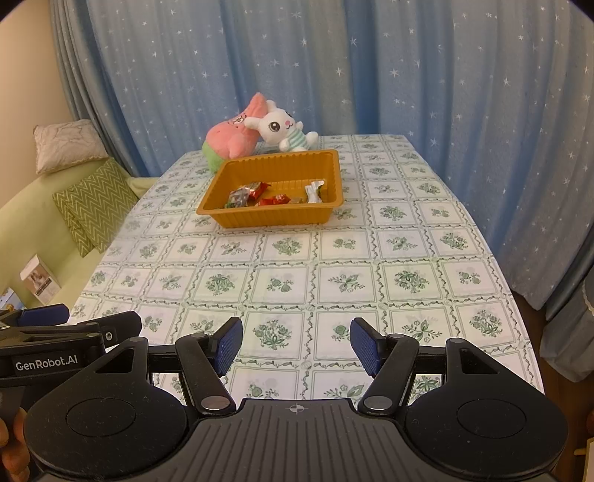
Of the spot at (387, 385) and the spot at (212, 169), the one farther from the camera is the spot at (212, 169).
In this photo, of the spot at (346, 173) and the spot at (175, 386), the one closer to the camera is the spot at (175, 386).
The vector from the spot at (346, 173) to the spot at (387, 385) has a length of 648 millimetres.
The distance from the spot at (212, 169) to the spot at (176, 132) is 657 millimetres.
